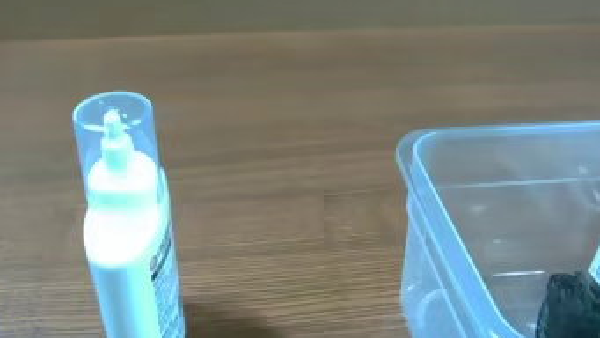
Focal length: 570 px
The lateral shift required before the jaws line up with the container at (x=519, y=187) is 12 centimeters to the right.
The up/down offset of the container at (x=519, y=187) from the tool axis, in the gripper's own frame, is 9 centimeters down.
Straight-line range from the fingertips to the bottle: 12 centimeters.
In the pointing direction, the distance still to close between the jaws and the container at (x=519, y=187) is 16 centimeters.
